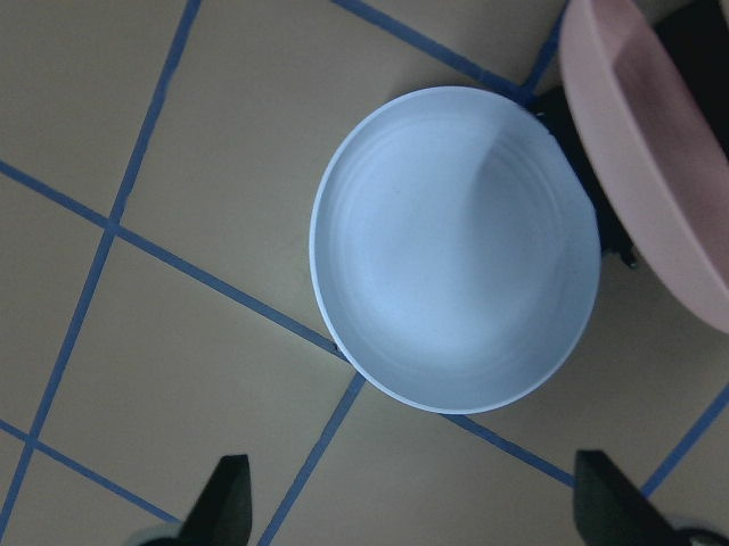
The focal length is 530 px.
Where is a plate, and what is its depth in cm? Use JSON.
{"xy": [453, 245], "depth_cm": 37.1}
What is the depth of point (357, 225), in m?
0.360
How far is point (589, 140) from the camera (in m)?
0.218
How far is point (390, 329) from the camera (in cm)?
37.1
